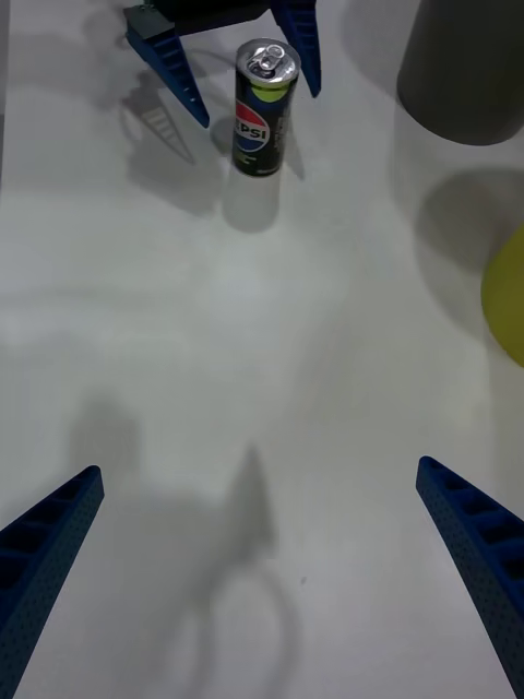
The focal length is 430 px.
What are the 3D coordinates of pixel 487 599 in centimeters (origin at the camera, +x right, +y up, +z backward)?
(5.2, -5.6, -9.6)

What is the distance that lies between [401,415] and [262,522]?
14.1cm

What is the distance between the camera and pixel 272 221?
0.407m

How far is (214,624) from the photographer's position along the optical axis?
277 millimetres

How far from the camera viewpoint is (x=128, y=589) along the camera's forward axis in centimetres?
27.8

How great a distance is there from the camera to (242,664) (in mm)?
272

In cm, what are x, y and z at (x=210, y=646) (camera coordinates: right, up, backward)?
(-3.0, -18.8, -27.2)

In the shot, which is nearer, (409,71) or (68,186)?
(68,186)

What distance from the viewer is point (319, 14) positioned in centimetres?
54.3

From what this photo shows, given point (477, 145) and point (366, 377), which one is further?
point (477, 145)

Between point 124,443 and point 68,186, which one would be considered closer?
point 124,443

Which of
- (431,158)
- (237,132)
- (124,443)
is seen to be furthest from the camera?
(431,158)

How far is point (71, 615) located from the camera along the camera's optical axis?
26.8 centimetres

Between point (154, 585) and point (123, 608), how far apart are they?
23 mm

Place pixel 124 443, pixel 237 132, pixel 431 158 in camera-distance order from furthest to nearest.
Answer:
1. pixel 431 158
2. pixel 237 132
3. pixel 124 443

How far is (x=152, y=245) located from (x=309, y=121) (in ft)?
0.774

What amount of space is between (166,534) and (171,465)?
0.153 feet

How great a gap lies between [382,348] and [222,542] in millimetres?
202

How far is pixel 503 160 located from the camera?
0.477 m

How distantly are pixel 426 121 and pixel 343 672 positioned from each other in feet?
1.733

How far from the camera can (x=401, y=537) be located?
316 mm

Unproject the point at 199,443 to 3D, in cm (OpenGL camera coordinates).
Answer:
(-4.3, -6.8, -32.1)

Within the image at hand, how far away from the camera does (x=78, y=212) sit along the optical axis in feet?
1.266
